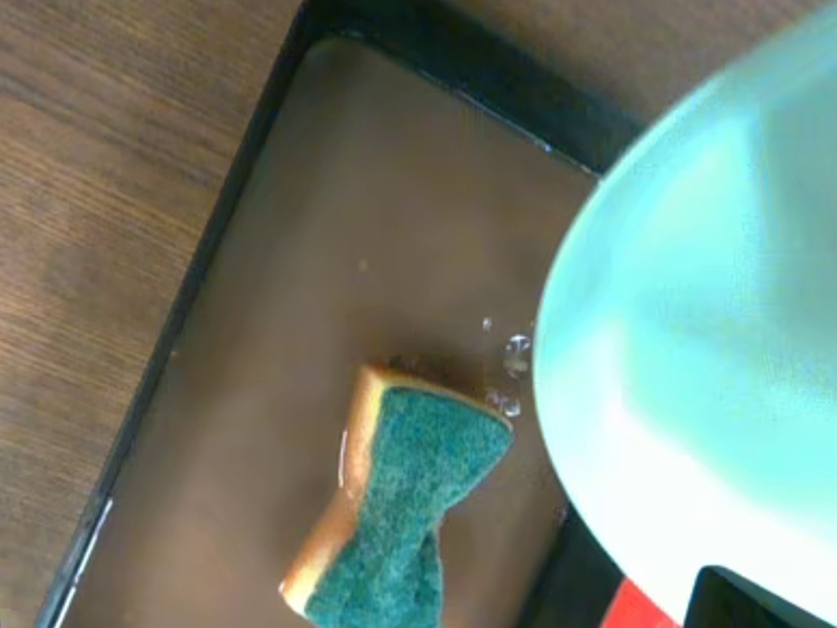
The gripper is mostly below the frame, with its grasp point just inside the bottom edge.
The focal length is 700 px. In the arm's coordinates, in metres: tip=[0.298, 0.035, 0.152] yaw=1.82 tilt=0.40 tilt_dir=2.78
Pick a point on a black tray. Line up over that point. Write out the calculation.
Black tray: at (367, 7)
Going straight down, the gripper lands at: (240, 397)
Offset right in the image ≈ 0.040 m
Offset up in the image ≈ 0.130 m
Image right, in the arm's axes = (cos(yaw), sin(yaw)) = (cos(1.82), sin(1.82)) = (-0.247, 0.969)
Image up, in the arm's axes = (-sin(yaw), cos(yaw)) = (-0.969, -0.247)
Move = offset right · image right + offset up · image up = 0.040 · (-0.247, 0.969) + 0.130 · (-0.969, -0.247) = (-0.136, 0.007) m
New position = tip + move = (0.298, 0.035) + (-0.136, 0.007) = (0.162, 0.042) m
Length of the move = √((-0.136)² + 0.007²) = 0.136 m
Lined up already (within 0.02 m)? 0.136 ≥ 0.02, so no
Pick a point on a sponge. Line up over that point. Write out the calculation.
Sponge: at (428, 439)
Going straight down, the gripper lands at: (240, 397)
Offset right in the image ≈ 0.060 m
Offset up in the image ≈ -0.011 m
Image right, in the arm's axes = (cos(yaw), sin(yaw)) = (cos(1.82), sin(1.82)) = (-0.247, 0.969)
Image up, in the arm's axes = (-sin(yaw), cos(yaw)) = (-0.969, -0.247)
Move = offset right · image right + offset up · image up = 0.060 · (-0.247, 0.969) + (-0.011) · (-0.969, -0.247) = (-0.004, 0.061) m
New position = tip + move = (0.298, 0.035) + (-0.004, 0.061) = (0.294, 0.096) m
Length of the move = √((-0.004)² + 0.061²) = 0.061 m
Lined up already (within 0.02 m)? 0.061 ≥ 0.02, so no
